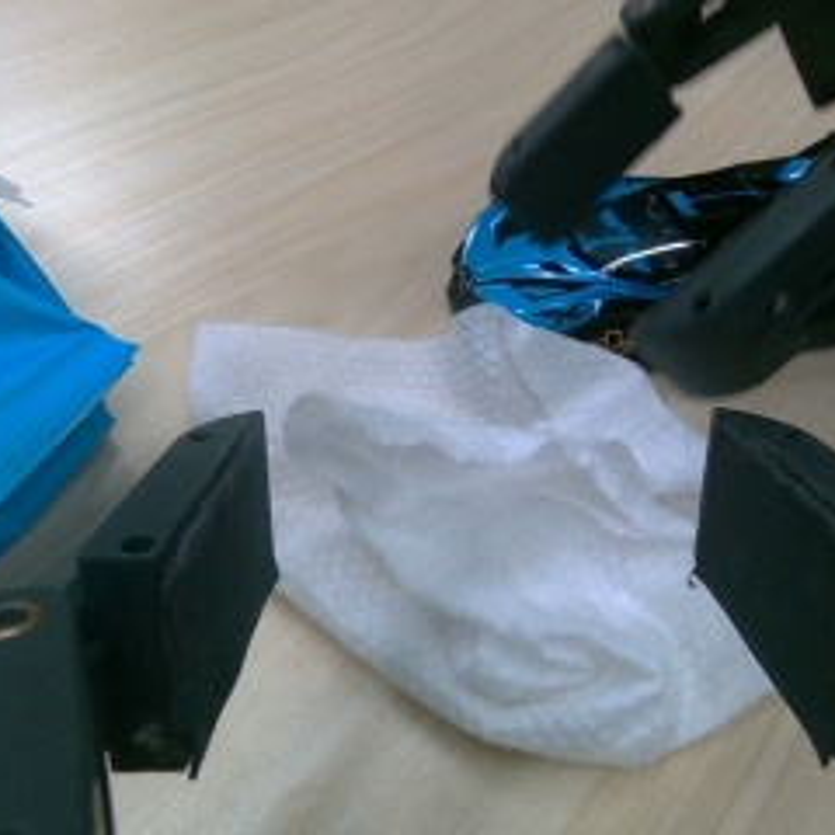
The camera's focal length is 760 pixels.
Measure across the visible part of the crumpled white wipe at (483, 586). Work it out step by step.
Actual span: about 10.0 cm
Endpoints: (466, 315), (493, 742)
Span in pixels = sqrt((493 - 466)^2 + (742 - 315)^2) = 428 px
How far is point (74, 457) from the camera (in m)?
0.171
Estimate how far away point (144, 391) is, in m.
0.199
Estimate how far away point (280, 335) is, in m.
0.207
